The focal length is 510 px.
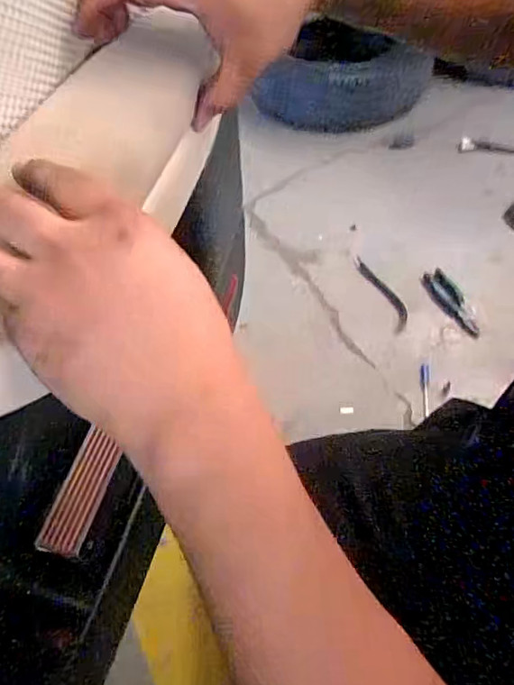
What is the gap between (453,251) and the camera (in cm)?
132.6

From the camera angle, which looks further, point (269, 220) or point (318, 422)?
point (269, 220)

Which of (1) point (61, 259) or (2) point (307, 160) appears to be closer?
(1) point (61, 259)

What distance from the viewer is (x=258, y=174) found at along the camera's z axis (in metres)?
1.518

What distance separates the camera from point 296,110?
159.0cm

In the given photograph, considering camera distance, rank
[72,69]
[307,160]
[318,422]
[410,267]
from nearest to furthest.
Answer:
1. [72,69]
2. [318,422]
3. [410,267]
4. [307,160]

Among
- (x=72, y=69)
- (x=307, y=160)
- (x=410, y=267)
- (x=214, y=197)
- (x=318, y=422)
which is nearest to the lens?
(x=72, y=69)

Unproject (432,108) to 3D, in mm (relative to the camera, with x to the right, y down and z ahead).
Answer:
(544, -726, 1595)

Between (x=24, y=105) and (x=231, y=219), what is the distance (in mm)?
291

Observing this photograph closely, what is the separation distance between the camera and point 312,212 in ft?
4.720

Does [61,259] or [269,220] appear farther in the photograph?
[269,220]

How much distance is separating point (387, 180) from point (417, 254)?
1.055 feet

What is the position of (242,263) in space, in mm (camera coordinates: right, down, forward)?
(-17, -92, 598)

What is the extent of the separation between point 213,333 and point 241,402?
0.033 meters

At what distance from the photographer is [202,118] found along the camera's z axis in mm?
377

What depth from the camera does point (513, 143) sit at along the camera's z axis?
1558mm

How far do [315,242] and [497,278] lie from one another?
461 mm

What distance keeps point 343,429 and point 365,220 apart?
0.648 meters

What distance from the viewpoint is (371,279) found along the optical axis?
1303 mm

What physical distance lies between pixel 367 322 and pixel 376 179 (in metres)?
0.542

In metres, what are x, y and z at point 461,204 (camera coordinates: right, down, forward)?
(0.565, -0.383, 1.421)

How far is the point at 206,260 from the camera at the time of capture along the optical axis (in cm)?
58.7

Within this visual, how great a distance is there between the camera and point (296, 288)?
50.71 inches
